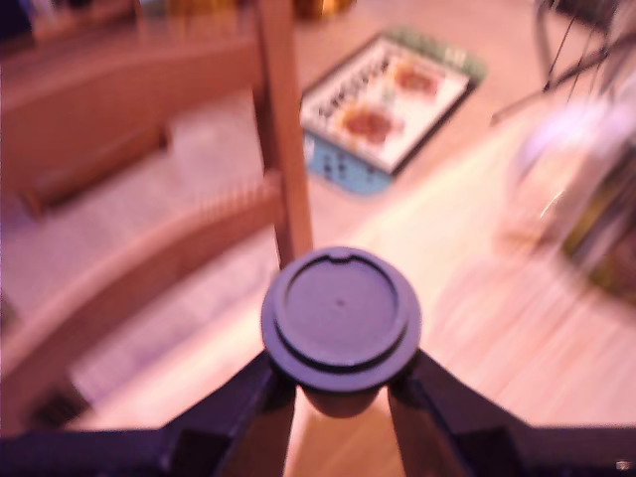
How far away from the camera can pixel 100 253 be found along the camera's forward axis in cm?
105.2

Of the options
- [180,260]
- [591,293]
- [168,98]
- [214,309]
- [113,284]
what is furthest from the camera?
[214,309]

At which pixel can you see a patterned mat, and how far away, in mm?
(348, 173), 1274 mm

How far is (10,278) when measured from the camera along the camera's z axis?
3.294 ft

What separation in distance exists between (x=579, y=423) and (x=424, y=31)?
185.3 centimetres

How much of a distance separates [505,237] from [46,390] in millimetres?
331

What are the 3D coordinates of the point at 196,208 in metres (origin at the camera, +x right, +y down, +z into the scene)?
(-0.102, -0.028, 0.366)

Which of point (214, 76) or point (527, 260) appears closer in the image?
point (527, 260)

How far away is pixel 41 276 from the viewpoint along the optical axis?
100.8 centimetres

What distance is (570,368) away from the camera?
0.187 meters

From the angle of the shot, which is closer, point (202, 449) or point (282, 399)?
point (202, 449)

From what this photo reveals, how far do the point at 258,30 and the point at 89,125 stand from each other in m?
0.129

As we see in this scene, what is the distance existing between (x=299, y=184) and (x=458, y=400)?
34.8cm

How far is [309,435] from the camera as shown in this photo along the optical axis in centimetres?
16.4

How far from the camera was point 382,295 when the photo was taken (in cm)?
9.8

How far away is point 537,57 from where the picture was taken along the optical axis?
5.635 ft

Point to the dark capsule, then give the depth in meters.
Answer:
(341, 315), 0.095 meters

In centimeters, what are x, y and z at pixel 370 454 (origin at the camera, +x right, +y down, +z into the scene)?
(1.8, 7.7, 16.2)

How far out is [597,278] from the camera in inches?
8.00
